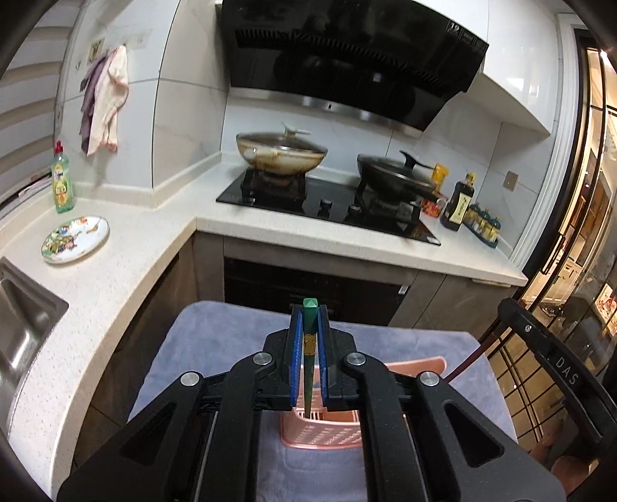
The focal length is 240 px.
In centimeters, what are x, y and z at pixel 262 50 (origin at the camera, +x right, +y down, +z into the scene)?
(-17.6, -75.6, 64.4)

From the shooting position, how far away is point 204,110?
0.71 meters

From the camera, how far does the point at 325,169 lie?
3.559 ft

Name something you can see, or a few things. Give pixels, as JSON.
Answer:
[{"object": "green chopstick", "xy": [308, 363]}]

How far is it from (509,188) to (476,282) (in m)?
0.63

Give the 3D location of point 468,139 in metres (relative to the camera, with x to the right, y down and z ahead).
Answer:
(0.866, -0.605, 0.969)

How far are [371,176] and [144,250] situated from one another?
2.364 ft

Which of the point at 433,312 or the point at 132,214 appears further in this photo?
the point at 433,312

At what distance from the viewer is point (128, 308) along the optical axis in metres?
0.30

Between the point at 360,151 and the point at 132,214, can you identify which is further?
the point at 360,151

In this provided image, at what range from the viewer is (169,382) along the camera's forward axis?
27.7 cm

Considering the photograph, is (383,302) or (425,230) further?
(425,230)

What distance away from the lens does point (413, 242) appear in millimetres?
720

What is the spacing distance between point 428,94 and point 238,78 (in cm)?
78.5

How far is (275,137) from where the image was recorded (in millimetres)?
705

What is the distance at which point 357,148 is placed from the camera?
1.03 m

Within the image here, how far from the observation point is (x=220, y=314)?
422mm

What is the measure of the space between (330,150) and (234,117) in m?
0.48
